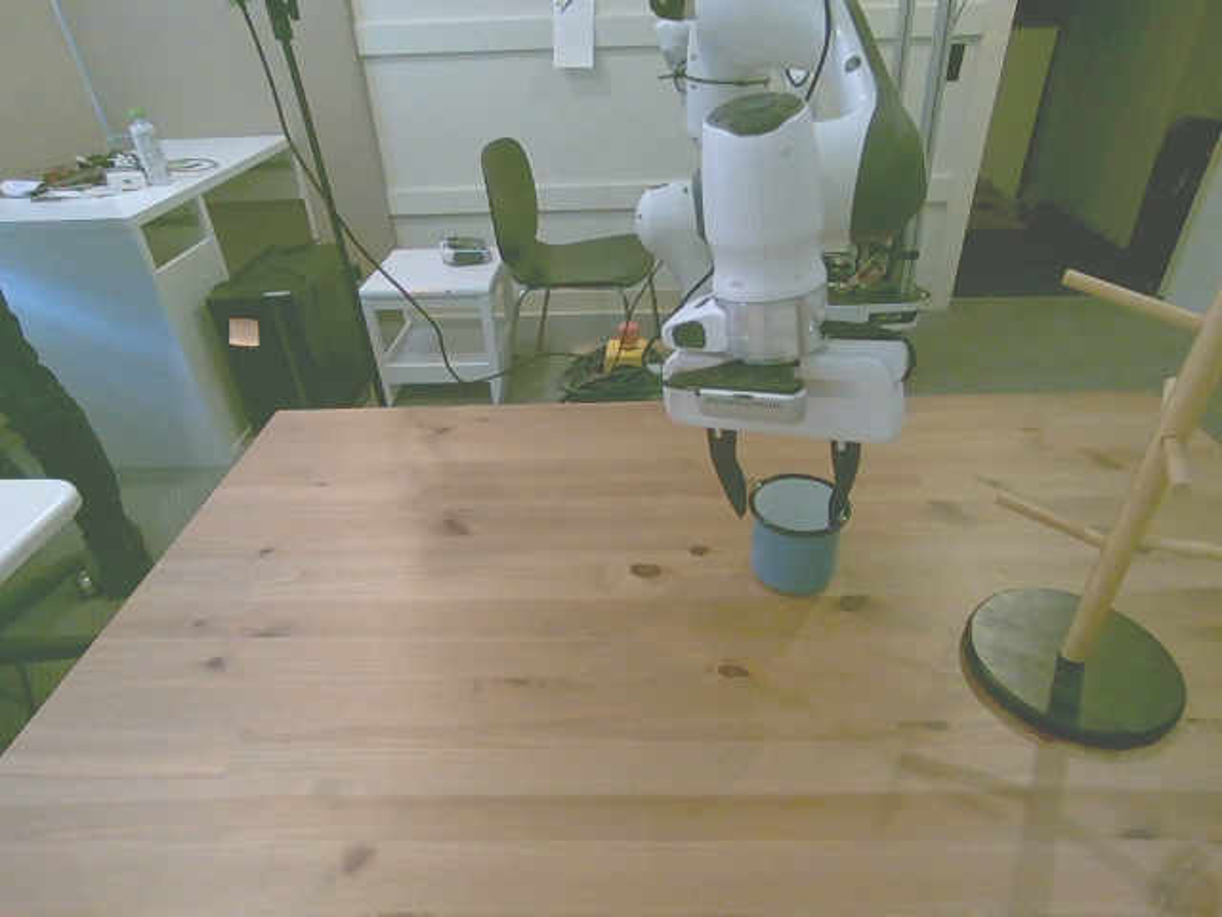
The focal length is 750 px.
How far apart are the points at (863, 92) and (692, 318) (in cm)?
23.0
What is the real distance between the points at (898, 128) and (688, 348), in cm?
22.5
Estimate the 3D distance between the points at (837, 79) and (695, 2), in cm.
16.5
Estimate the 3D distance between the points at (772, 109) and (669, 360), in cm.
20.8
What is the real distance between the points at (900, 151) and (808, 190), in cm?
10.2
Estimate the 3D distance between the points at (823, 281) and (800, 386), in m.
0.08
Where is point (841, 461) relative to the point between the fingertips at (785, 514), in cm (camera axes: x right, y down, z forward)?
2.9, -4.9, -7.0
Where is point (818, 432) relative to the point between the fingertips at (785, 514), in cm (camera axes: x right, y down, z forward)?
0.8, -7.2, -8.0
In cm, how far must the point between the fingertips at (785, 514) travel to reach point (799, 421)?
11.3
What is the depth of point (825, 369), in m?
0.57
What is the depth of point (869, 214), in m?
0.58
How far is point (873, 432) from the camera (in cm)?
58.0
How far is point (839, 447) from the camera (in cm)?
61.0
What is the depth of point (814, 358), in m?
0.57
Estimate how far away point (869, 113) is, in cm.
58.5
